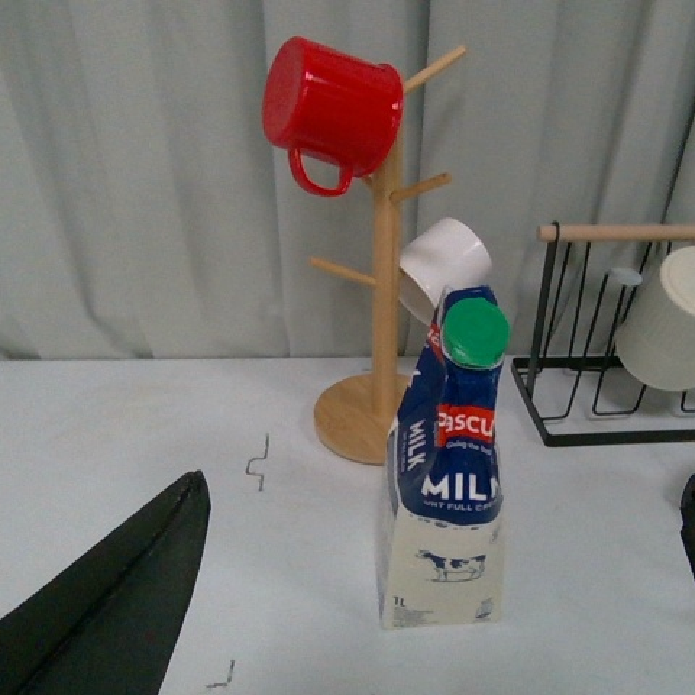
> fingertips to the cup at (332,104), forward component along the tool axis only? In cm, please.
29.9 cm from the fingertips.
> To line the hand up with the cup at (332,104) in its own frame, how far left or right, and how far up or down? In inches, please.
Move the gripper 1.5 in left and 1.1 in up.
